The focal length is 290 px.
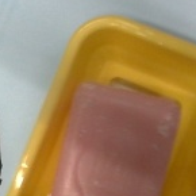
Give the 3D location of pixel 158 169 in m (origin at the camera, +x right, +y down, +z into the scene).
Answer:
(0.028, 0.033, 0.136)

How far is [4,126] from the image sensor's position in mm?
184

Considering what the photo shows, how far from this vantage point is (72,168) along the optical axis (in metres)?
0.138

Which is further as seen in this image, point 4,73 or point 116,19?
point 4,73

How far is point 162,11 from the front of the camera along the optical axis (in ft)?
0.590

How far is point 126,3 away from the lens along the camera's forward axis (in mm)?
182

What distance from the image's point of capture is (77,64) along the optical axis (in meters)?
0.152

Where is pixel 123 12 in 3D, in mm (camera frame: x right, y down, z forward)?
(15, -51, 182)

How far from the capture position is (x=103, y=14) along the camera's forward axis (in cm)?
18.2

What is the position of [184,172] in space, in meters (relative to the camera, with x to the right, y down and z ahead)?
(0.046, 0.040, 0.157)

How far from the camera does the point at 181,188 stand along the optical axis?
154 millimetres

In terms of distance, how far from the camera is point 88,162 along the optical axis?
13.8 cm

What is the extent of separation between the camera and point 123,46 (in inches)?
6.27

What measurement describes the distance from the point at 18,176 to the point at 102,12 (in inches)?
4.23

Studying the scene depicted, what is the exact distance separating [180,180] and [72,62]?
0.084 m

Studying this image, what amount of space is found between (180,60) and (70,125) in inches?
2.48

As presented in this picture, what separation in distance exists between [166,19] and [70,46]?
0.219ft

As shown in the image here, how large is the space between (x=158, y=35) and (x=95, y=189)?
3.12 inches

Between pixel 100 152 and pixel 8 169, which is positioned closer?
pixel 100 152

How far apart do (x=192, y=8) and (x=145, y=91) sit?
0.057 m

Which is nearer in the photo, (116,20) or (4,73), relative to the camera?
(116,20)
